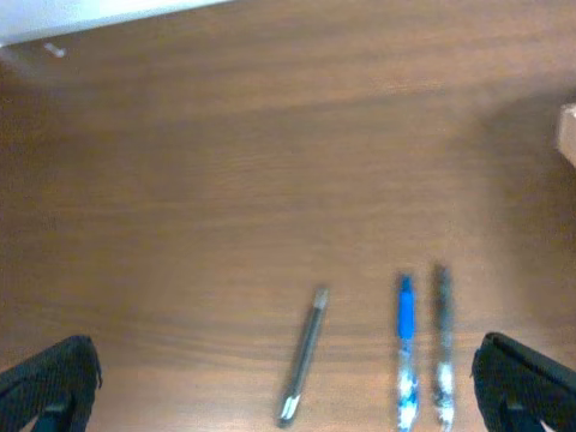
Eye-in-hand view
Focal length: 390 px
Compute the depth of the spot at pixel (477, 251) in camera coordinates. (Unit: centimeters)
36.1
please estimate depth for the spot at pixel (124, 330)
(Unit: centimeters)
43.1
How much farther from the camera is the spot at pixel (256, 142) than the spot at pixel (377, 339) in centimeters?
6.3
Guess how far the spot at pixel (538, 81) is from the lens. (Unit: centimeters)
37.3
